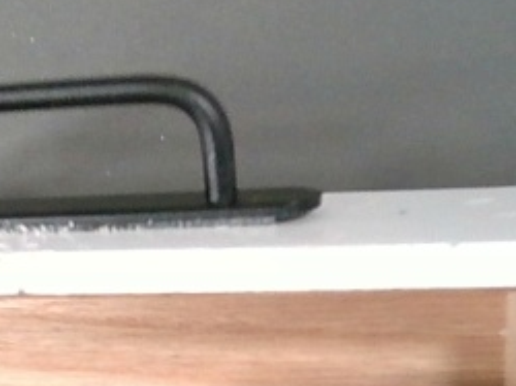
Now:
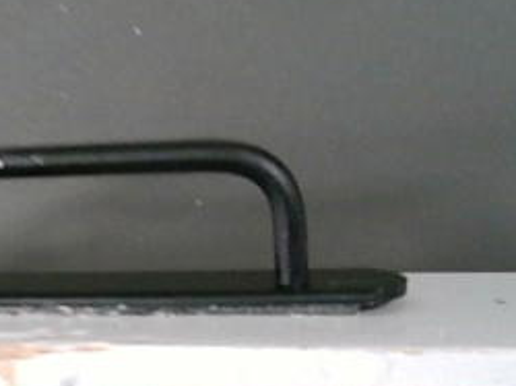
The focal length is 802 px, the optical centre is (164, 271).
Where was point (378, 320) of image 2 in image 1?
[291, 230]
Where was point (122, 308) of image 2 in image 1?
[71, 225]
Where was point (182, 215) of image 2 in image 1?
[147, 150]
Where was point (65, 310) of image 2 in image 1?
[21, 229]
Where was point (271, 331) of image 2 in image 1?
[196, 239]
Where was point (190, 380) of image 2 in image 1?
[124, 281]
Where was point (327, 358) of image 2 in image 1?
[237, 258]
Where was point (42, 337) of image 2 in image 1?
out of view
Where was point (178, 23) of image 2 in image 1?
out of view
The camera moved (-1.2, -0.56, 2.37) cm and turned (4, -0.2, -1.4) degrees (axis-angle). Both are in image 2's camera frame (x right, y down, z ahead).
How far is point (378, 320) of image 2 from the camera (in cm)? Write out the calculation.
In image 1: (291, 230)
Lens distortion: small
With the camera's turn undone = (291, 230) rotated by (-4, 0.2, 1.4) degrees = (294, 289)
Parallax in x = 294 - 378 = -84 px
Pixels from centre = 294 - 164 = 130 px
Depth = (focal length * move right - pixels from centre * move ahead) / parallax = (802 * (-1.2) - 130 * 2.37) / (-84) = (-962.4 - 308.1) / (-84) = -1270.5 / (-84) = 15.1 cm
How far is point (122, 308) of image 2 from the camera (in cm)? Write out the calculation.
In image 1: (71, 225)
Lens distortion: small
With the camera's turn undone = (71, 225) rotated by (-4, 0.2, 1.4) degrees = (74, 279)
Parallax in x = 74 - 122 = -48 px
Pixels from centre = 74 - 164 = -90 px
Depth = (focal length * move right - pixels from centre * move ahead) / parallax = (802 * (-1.2) - (-90) * 2.37) / (-48) = (-962.4 - (-213.3)) / (-48) = -749.1 / (-48) = 15.6 cm
